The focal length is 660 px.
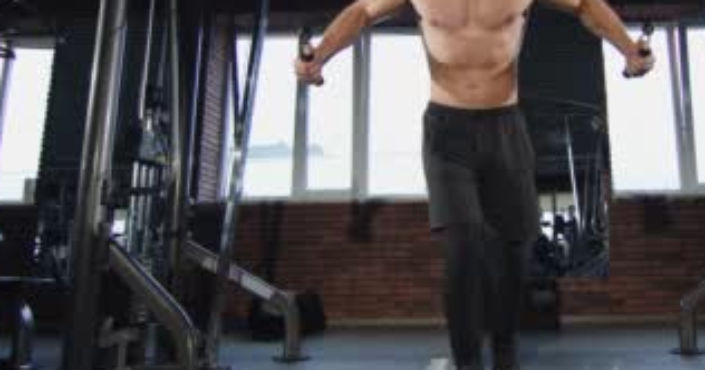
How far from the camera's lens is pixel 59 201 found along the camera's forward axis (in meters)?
5.08

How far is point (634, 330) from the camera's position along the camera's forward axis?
473 centimetres

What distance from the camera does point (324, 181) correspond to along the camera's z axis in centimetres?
660

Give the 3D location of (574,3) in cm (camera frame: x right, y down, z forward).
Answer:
(73, -60, 207)

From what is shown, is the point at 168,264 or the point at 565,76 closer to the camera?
the point at 168,264

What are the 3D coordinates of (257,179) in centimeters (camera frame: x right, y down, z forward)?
(-88, -7, 670)

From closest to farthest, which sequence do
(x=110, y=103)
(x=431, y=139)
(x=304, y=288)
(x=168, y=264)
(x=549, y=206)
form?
(x=431, y=139) < (x=110, y=103) < (x=168, y=264) < (x=549, y=206) < (x=304, y=288)

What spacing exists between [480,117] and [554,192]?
10.5 ft

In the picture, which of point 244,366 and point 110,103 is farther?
point 244,366

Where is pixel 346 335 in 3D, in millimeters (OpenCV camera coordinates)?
(-11, 1108, 5097)

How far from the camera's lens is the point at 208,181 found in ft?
21.5

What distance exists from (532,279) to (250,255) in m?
2.61

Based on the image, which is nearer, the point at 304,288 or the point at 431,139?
the point at 431,139

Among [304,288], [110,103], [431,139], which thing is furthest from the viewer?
[304,288]

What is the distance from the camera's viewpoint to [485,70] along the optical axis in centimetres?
201

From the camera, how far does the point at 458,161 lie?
2.00 m

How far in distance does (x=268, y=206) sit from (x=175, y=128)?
3.16 metres

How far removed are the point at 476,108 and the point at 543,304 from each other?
3653 millimetres

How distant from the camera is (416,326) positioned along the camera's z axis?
5.60 m

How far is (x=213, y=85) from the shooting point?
6.75 metres

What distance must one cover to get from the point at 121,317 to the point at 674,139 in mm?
5044

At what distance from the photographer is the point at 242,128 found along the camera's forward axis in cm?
310

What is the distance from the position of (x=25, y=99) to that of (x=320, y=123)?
2895 mm
